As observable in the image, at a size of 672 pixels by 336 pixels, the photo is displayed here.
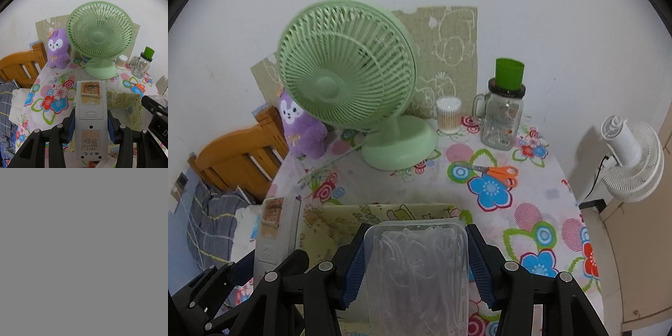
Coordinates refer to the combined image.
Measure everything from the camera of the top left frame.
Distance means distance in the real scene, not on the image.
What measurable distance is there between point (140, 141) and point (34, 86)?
1.422ft

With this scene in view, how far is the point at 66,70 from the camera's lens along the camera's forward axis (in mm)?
422

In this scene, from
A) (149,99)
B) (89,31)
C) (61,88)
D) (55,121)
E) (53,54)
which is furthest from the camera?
(53,54)

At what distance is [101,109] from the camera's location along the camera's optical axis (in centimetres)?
9.9

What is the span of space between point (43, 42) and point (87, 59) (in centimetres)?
31.0

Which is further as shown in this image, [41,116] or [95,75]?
[95,75]

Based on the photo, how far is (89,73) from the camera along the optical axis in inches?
15.47

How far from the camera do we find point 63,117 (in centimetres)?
25.8

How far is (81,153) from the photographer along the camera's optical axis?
71mm

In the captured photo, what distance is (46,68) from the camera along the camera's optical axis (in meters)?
0.44

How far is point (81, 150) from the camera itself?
0.07 metres

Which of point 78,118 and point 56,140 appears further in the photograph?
point 78,118

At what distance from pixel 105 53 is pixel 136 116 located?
0.736ft

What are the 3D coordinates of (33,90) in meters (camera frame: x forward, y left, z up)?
(0.336, 0.255, -0.027)

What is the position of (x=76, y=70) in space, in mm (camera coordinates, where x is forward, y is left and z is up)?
(418, 39, 73)

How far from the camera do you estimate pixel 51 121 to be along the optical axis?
0.803ft
